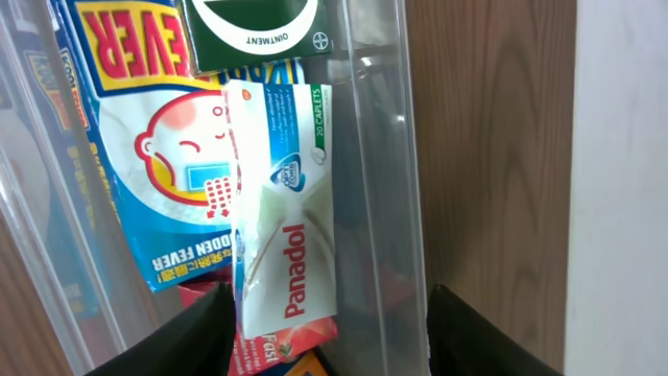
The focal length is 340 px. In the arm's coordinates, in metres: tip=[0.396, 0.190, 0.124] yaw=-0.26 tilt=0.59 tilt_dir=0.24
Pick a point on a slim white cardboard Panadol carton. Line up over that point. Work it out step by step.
Slim white cardboard Panadol carton: at (283, 210)
Going straight down, the gripper lands at: (252, 240)
Offset right in the image ≈ 0.015 m
Offset up in the image ≈ 0.013 m
Image right, in the arm's axes = (cos(yaw), sin(yaw)) = (cos(-0.26), sin(-0.26)) = (0.966, -0.257)
Image up, in the arm's axes = (-sin(yaw), cos(yaw)) = (0.257, 0.966)
Move = offset right · image right + offset up · image up = 0.015 · (0.966, -0.257) + 0.013 · (0.257, 0.966) = (0.018, 0.009) m
Goal = tip + move = (0.396, 0.190) + (0.018, 0.009) = (0.414, 0.199) m
Length of the move = √(0.018² + 0.009²) = 0.02012 m
Lined up before moving (within 0.02 m)? 0.02012 ≥ 0.02, so no
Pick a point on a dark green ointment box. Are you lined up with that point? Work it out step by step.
Dark green ointment box: at (262, 26)
Going straight down, the gripper lands at: (252, 240)
Offset right in the image ≈ 0.007 m
Offset up in the image ≈ 0.094 m
Image right, in the arm's axes = (cos(yaw), sin(yaw)) = (cos(-0.26), sin(-0.26)) = (0.966, -0.257)
Image up, in the arm's axes = (-sin(yaw), cos(yaw)) = (0.257, 0.966)
Move = offset right · image right + offset up · image up = 0.007 · (0.966, -0.257) + 0.094 · (0.257, 0.966) = (0.031, 0.089) m
Goal = tip + move = (0.396, 0.190) + (0.031, 0.089) = (0.427, 0.279) m
Length of the move = √(0.031² + 0.089²) = 0.094 m
Lined up (within 0.02 m)? 0.094 ≥ 0.02, so no
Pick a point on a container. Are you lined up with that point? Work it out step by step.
Container: at (381, 157)
Going straight down, the gripper lands at: (252, 240)
Offset right in the image ≈ 0.120 m
Offset up in the image ≈ 0.031 m
Image right, in the arm's axes = (cos(yaw), sin(yaw)) = (cos(-0.26), sin(-0.26)) = (0.966, -0.257)
Image up, in the arm's axes = (-sin(yaw), cos(yaw)) = (0.257, 0.966)
Move = offset right · image right + offset up · image up = 0.120 · (0.966, -0.257) + 0.031 · (0.257, 0.966) = (0.124, -0.001) m
Goal = tip + move = (0.396, 0.190) + (0.124, -0.001) = (0.520, 0.189) m
Length of the move = √(0.124² + (-0.001)²) = 0.124 m
Lined up (within 0.02 m)? 0.124 ≥ 0.02, so no
